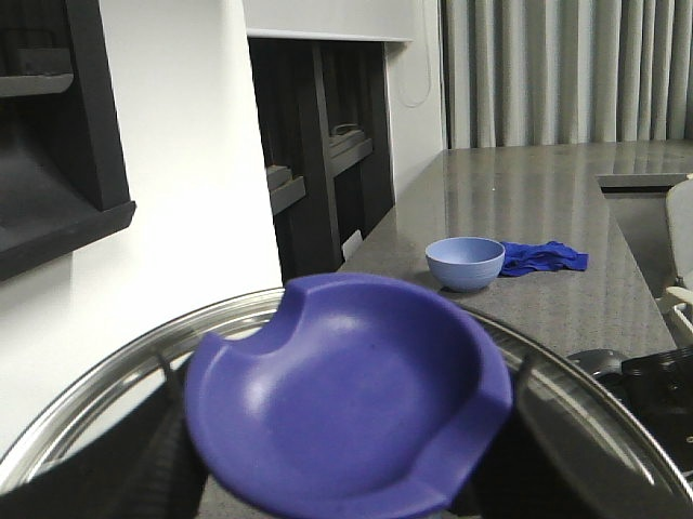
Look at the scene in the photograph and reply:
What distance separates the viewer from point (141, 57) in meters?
0.560

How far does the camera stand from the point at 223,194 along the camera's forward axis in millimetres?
716

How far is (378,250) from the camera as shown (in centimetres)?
125.0

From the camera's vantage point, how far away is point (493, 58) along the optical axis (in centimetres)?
240.0

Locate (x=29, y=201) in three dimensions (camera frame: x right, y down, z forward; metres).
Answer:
(-0.234, -0.027, 0.398)

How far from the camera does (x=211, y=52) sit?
0.689 metres

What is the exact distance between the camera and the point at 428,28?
7.881 feet

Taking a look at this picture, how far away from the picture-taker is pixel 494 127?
249.8 centimetres

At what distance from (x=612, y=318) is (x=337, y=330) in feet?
2.786

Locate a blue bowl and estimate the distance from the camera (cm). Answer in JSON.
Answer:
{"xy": [465, 263], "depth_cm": 103.0}

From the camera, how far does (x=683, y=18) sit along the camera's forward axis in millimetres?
2108

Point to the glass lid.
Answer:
(99,406)

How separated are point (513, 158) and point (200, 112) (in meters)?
1.752

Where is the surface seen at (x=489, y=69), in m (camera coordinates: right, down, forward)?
(0.642, -0.756, 2.408)

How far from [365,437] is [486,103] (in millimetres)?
2531

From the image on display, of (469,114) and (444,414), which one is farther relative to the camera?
(469,114)

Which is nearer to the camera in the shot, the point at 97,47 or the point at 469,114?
the point at 97,47

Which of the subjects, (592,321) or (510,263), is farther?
(510,263)

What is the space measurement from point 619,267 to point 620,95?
1546mm
